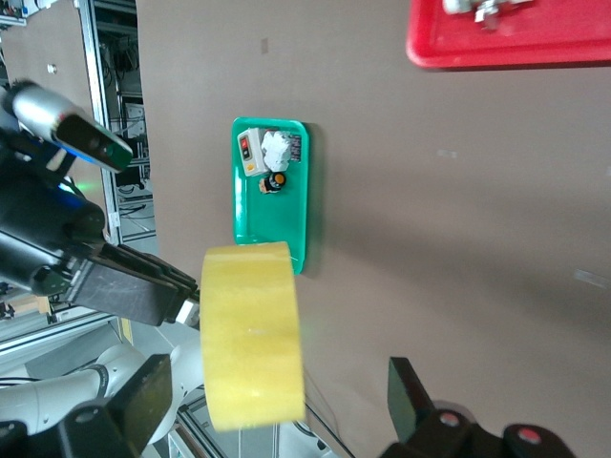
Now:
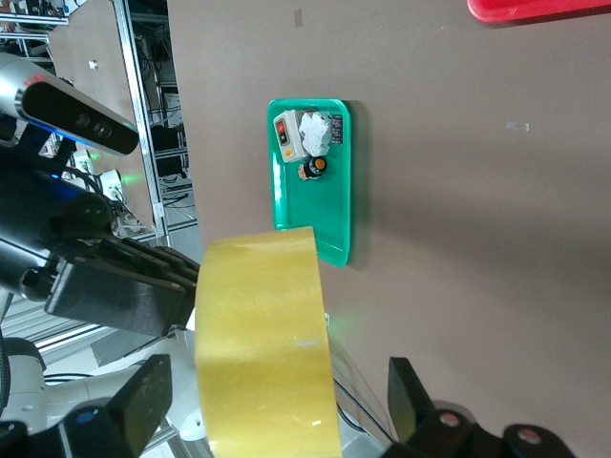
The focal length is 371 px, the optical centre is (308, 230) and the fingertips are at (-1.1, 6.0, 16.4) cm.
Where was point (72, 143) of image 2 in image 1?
[72, 158]
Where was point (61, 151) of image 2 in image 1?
[63, 165]
